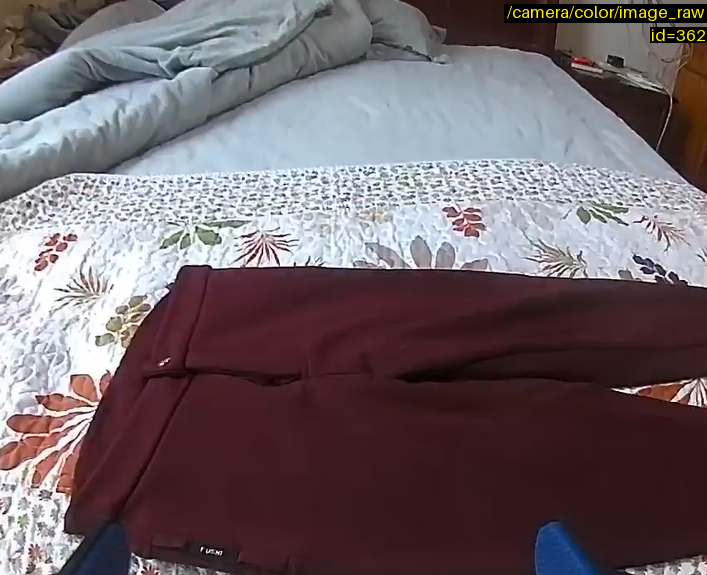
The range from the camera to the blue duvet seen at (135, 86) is 104.7cm.
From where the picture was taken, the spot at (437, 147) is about 96.2cm away.
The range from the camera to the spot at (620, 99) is 177.9cm.
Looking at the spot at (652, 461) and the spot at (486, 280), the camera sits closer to the spot at (652, 461).
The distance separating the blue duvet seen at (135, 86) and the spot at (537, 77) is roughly 117.7cm.
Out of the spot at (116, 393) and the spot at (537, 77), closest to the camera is the spot at (116, 393).
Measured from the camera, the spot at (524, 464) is 38.0cm away.
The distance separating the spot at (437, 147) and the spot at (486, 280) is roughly 47.7cm.
